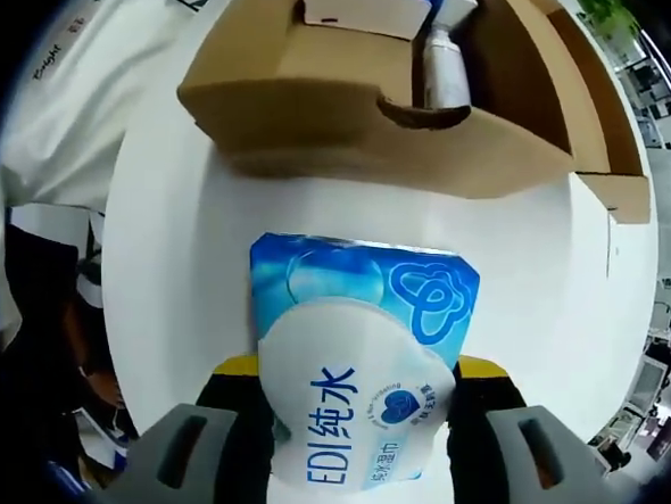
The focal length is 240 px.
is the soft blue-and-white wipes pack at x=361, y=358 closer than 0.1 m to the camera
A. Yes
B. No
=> A. Yes
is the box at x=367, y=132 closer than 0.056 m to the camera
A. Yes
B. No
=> B. No
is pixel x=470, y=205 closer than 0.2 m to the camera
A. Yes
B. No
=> A. Yes
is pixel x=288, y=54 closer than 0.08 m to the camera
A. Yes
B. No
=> B. No
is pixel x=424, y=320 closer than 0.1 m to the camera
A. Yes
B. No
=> A. Yes
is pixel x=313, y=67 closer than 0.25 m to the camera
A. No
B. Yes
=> B. Yes
